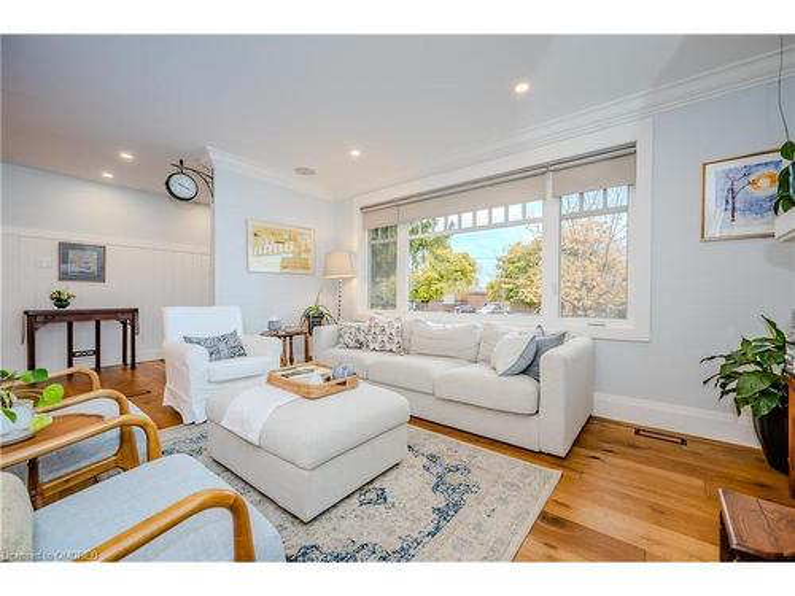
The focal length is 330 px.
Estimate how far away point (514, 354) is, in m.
2.297
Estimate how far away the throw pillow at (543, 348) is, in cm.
232.2
